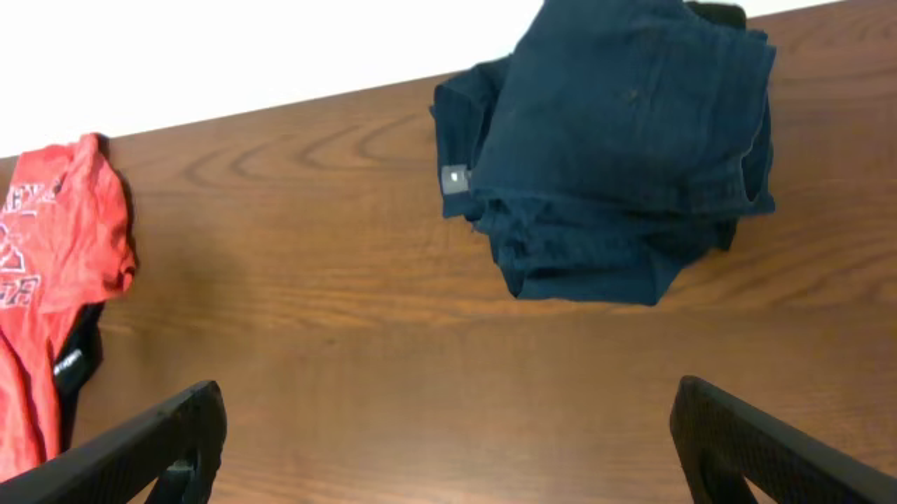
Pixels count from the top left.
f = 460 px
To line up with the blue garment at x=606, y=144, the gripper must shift right.
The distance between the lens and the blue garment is 420 mm.
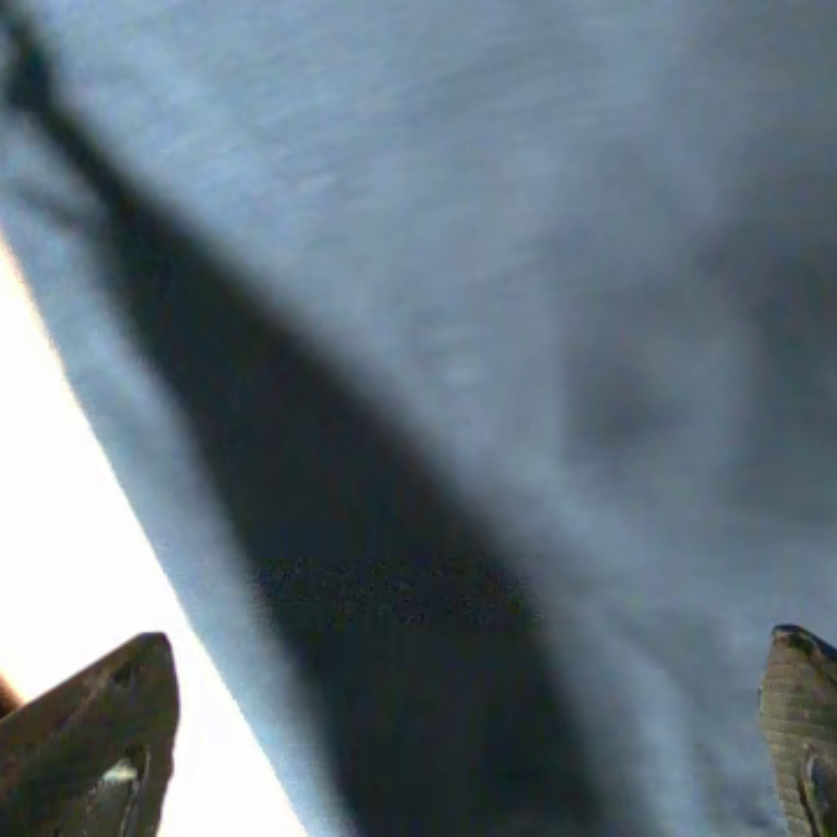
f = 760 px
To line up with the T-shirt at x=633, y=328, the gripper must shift right.
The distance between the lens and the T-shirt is 164 mm.
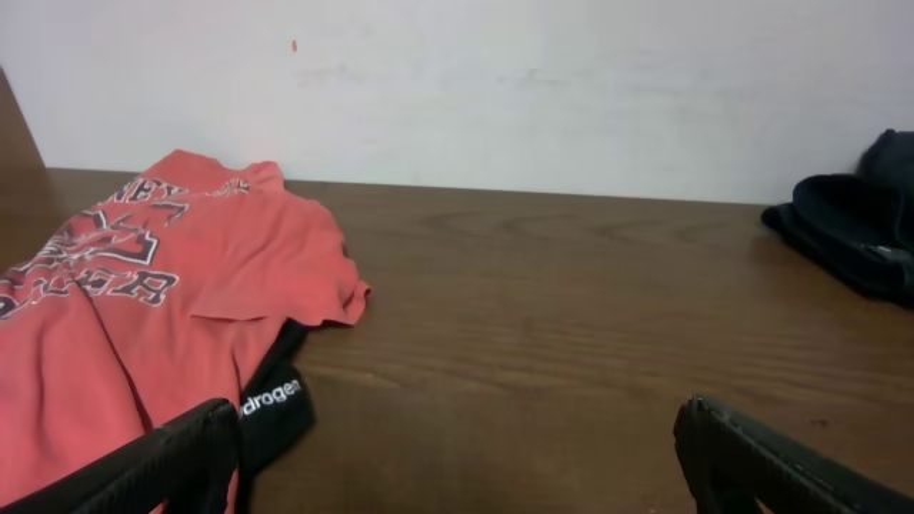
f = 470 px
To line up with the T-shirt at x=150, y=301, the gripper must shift left.
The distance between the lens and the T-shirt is 343 mm.
